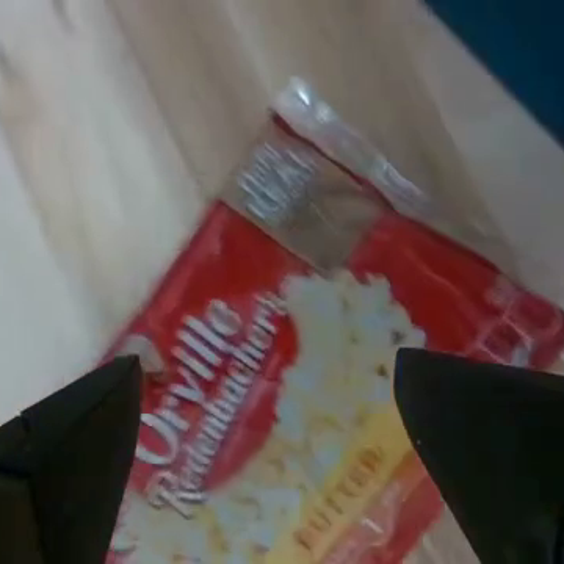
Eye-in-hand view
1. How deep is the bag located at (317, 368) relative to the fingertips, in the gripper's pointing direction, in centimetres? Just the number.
1.8
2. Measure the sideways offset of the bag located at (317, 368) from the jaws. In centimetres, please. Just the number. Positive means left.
-1.5
